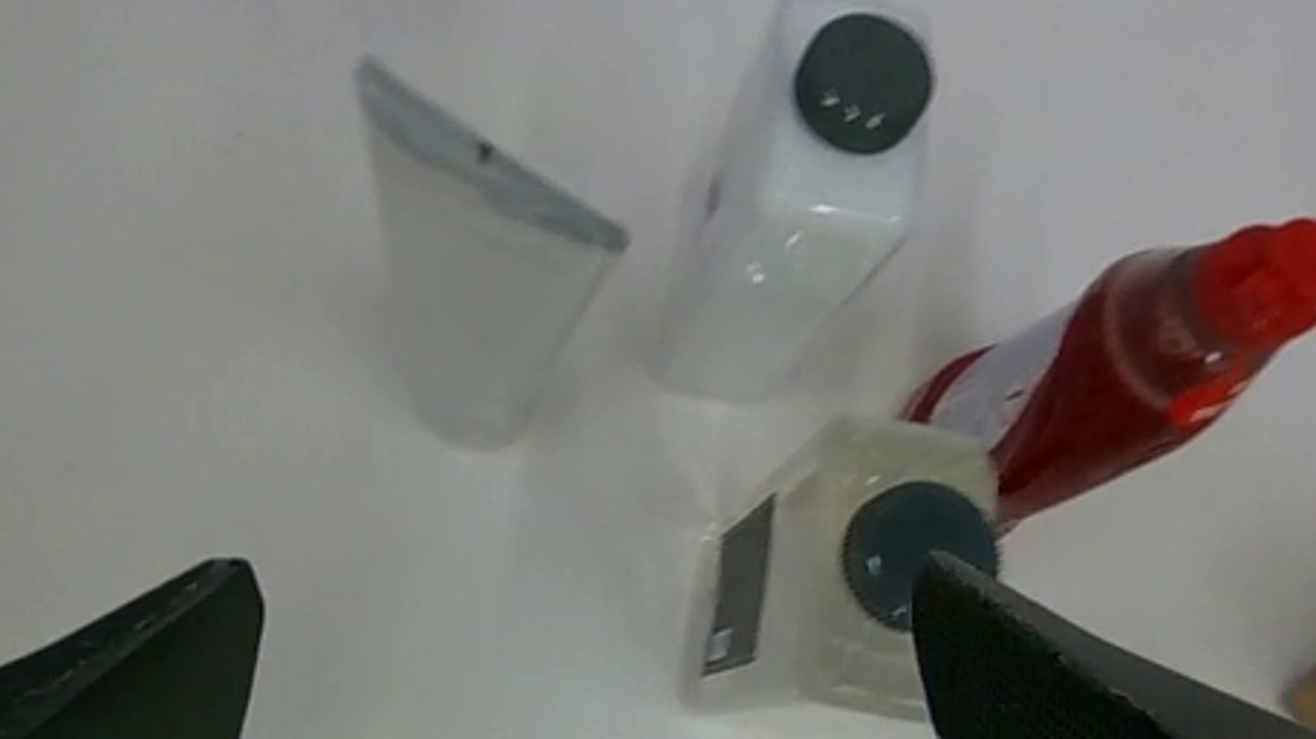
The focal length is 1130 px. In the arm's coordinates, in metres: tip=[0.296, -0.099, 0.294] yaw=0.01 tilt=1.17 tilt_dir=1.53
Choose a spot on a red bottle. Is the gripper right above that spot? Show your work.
Red bottle: at (1141, 365)
Spot straight below the gripper: (493, 713)
Error right in the picture ≈ 0.164 m
Error up in the picture ≈ 0.081 m
Picture right, in the arm's axes = (cos(yaw), sin(yaw)) = (cos(0.01), sin(0.01)) = (1.000, 0.010)
Picture up, in the arm's axes = (-sin(yaw), cos(yaw)) = (-0.010, 1.000)
Move = error right · picture right + error up · picture up = 0.164 · (1.000, 0.010) + 0.081 · (-0.010, 1.000) = (0.163, 0.083) m
Target = tip + move = (0.296, -0.099) + (0.163, 0.083) = (0.459, -0.016) m
Length of the move = √(0.163² + 0.083²) = 0.183 m
Lined up (within 0.02 m)? 0.183 ≥ 0.02, so no
